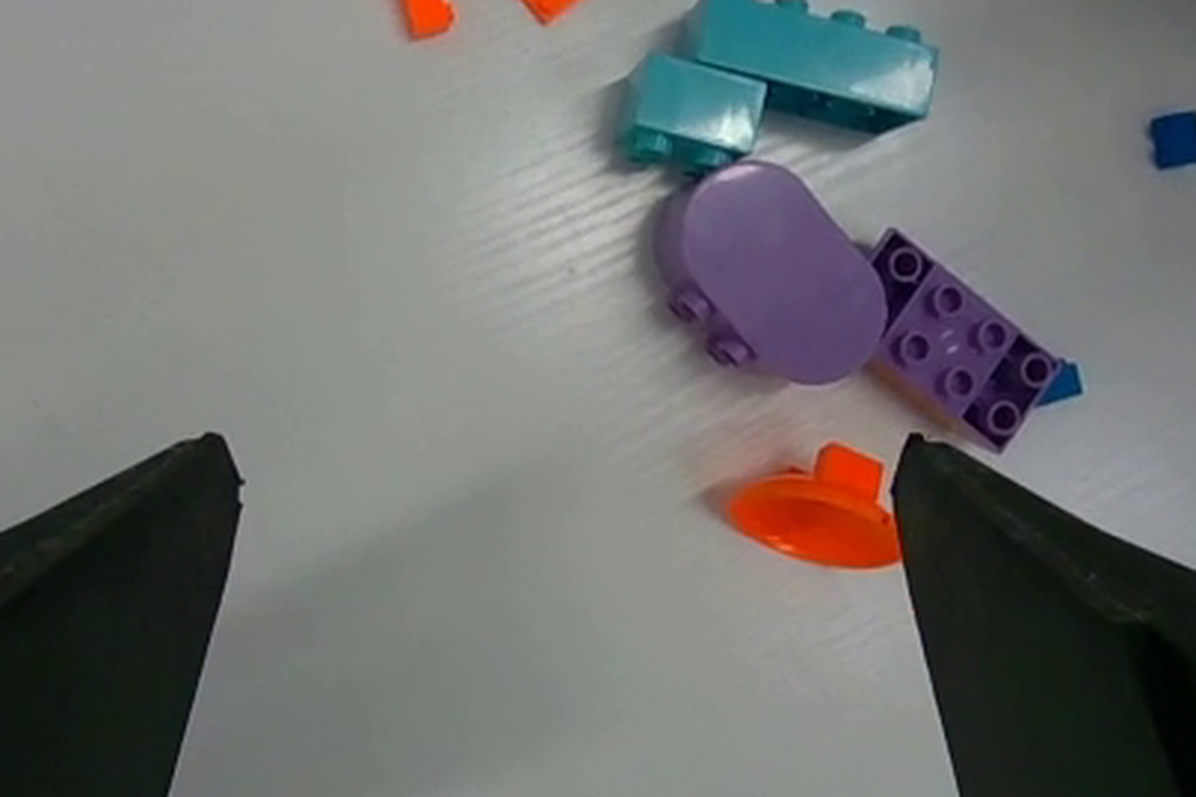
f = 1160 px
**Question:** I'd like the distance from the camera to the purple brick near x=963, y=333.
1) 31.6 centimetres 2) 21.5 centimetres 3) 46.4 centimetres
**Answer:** 1

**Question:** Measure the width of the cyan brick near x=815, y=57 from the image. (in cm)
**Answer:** 2.8 centimetres

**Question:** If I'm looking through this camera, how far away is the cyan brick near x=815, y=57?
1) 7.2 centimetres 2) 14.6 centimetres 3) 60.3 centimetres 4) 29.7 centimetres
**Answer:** 4

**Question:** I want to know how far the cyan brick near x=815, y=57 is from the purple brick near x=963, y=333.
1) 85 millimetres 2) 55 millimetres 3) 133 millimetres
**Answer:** 1

